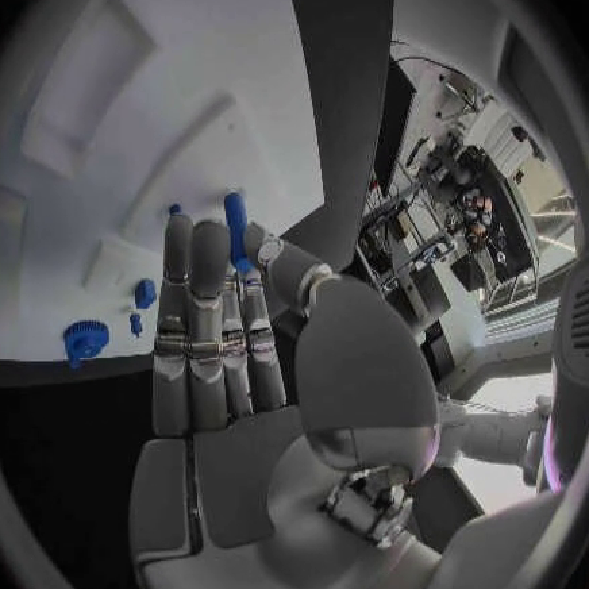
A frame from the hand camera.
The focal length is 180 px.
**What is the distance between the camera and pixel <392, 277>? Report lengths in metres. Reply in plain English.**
From where the picture was taken, pixel <392, 277> is about 1.141 metres away.

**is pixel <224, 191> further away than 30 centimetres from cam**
No.

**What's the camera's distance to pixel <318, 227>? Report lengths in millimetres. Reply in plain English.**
Pixel <318, 227> appears at a camera distance of 298 millimetres.

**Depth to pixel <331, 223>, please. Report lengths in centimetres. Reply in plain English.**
Pixel <331, 223> lies at roughly 31.0 centimetres from the camera.

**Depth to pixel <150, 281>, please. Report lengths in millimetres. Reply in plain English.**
The distance between the lens and pixel <150, 281> is 150 millimetres.

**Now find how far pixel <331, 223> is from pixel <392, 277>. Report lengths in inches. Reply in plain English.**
As the crow flies, pixel <392, 277> to pixel <331, 223> is 40.4 inches.

